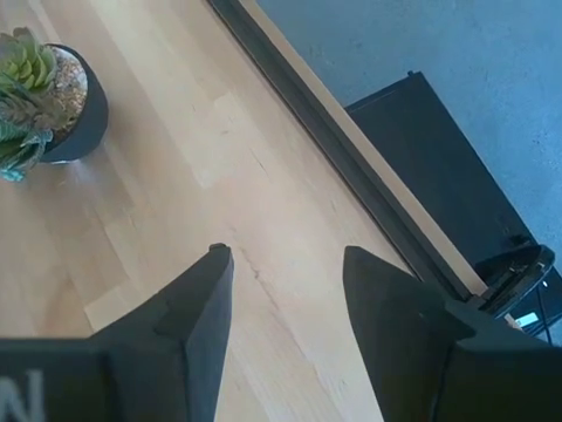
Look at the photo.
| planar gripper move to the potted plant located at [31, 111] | 17.0 centimeters left; 2.5 centimeters up |
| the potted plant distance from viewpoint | 27.6 centimeters |
